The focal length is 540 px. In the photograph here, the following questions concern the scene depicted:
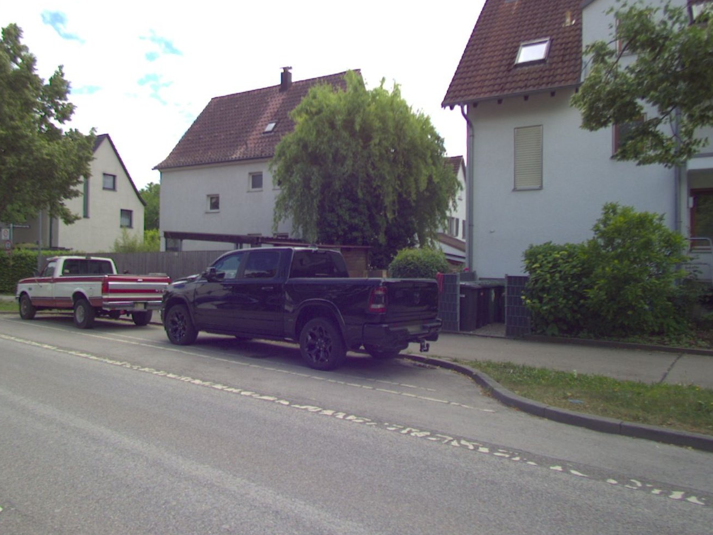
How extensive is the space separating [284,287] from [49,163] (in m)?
14.1

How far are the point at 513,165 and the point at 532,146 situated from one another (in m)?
0.66

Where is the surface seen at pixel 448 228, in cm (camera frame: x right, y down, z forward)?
(337, -142, 2069)

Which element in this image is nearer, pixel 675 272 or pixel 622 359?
pixel 622 359

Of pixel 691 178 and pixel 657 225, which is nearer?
pixel 657 225

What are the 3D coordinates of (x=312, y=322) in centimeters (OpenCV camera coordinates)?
(-70, 83, 846)

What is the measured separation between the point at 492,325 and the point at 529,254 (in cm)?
255

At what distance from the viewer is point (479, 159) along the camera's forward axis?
15.3m

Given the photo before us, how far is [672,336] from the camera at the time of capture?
10550 mm

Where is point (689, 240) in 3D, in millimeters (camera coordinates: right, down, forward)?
(6025, -491, 10596)

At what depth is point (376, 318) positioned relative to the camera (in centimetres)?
789

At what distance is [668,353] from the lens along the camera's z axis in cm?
969

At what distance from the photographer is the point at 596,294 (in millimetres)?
10500

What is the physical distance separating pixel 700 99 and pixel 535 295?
5492 millimetres

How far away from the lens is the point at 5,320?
576 inches

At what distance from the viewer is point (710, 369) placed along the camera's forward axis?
336 inches

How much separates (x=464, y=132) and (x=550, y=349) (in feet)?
23.4

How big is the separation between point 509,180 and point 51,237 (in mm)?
32732

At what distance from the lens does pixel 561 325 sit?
11.1m

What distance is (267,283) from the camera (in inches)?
355

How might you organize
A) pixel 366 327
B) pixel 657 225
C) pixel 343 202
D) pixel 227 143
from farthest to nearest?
pixel 227 143 → pixel 343 202 → pixel 657 225 → pixel 366 327

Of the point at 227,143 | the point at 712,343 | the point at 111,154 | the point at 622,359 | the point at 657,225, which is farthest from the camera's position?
the point at 111,154

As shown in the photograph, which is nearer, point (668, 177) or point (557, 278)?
point (557, 278)
